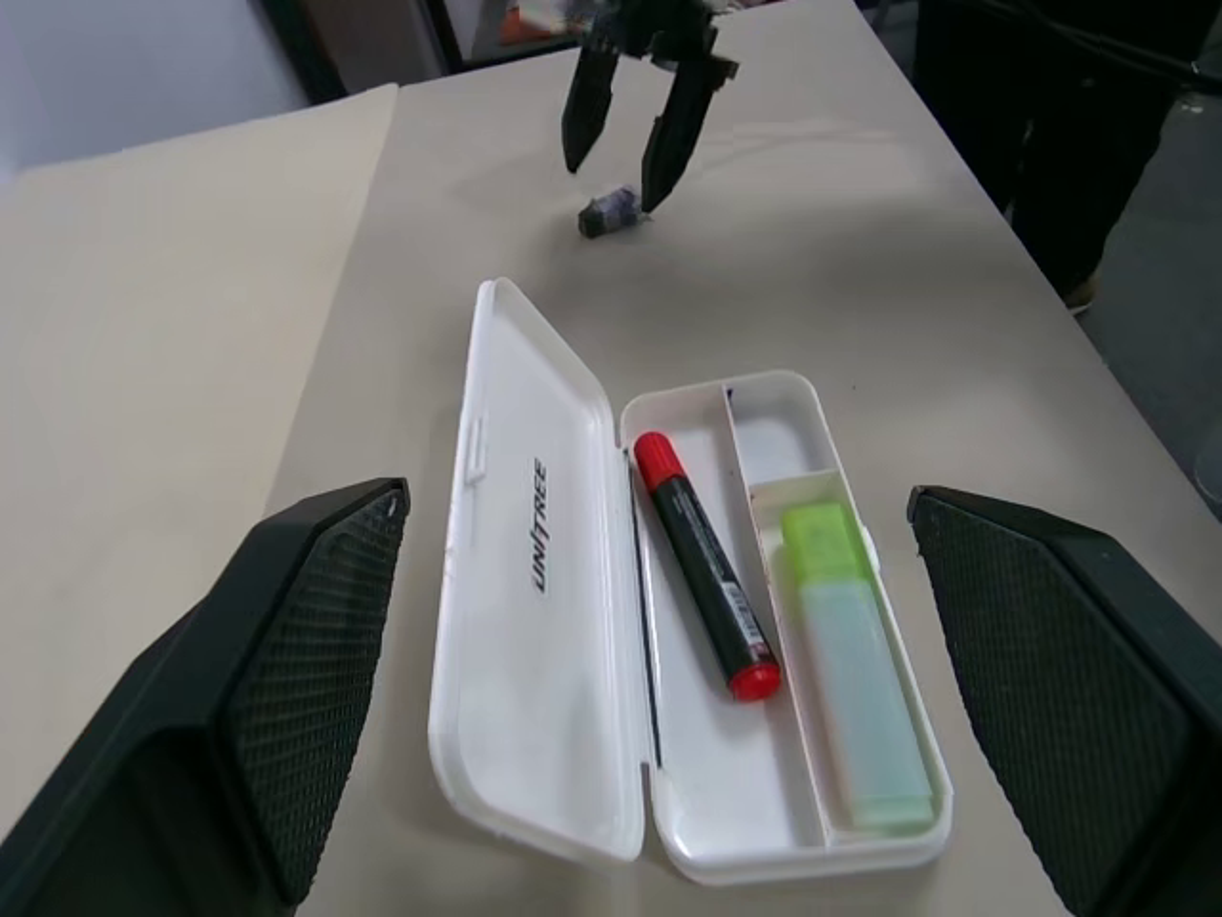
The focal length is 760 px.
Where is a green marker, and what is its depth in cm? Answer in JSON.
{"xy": [884, 784], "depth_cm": 20.4}
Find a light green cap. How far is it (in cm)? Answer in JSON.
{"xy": [821, 535], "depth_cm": 25.5}
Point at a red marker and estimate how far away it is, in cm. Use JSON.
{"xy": [749, 663], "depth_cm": 22.8}
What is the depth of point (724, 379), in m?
0.33
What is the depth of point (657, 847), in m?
0.21
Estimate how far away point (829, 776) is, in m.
0.21
